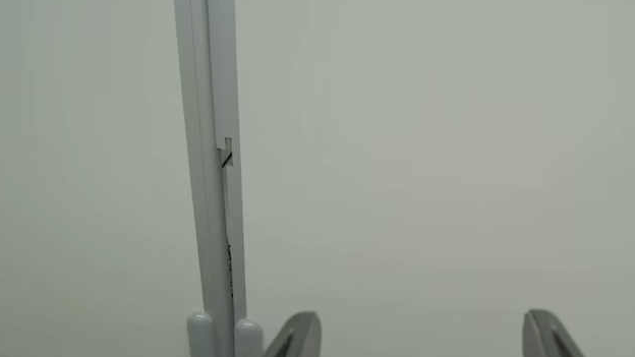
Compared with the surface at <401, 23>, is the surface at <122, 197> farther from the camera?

yes

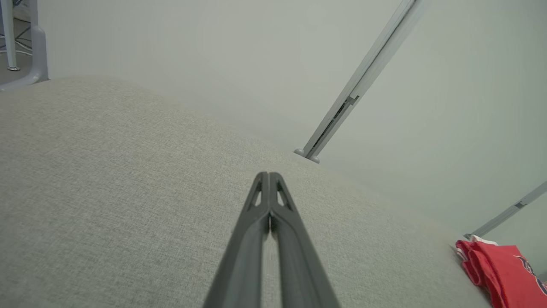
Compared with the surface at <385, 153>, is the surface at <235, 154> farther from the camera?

no

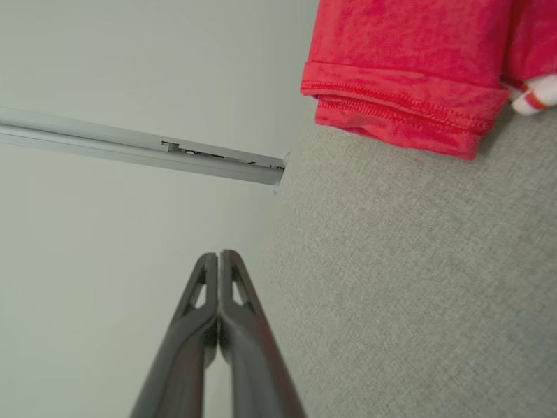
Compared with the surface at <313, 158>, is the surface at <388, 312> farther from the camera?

no

